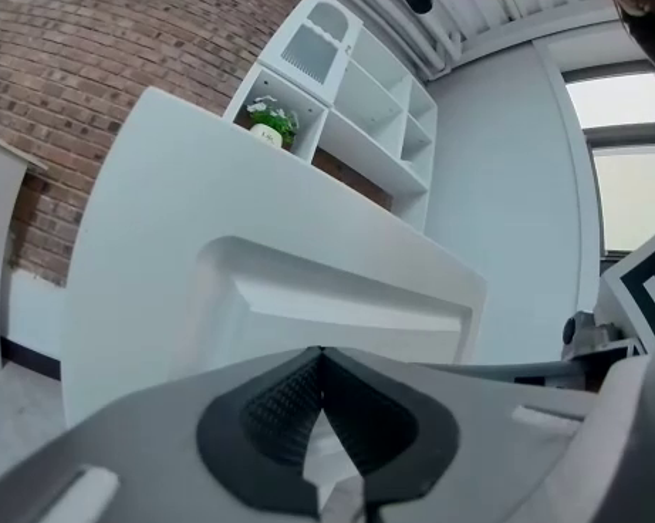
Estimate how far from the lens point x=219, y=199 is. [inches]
I'd estimate 3.6 in.

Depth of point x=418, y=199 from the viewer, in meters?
1.105 m from the camera.

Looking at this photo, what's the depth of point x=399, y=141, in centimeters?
I'd estimate 90.5 cm.

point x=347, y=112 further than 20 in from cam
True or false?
True

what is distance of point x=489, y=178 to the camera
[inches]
The camera is 41.5 in from point x=489, y=178.

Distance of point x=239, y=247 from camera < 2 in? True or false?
False

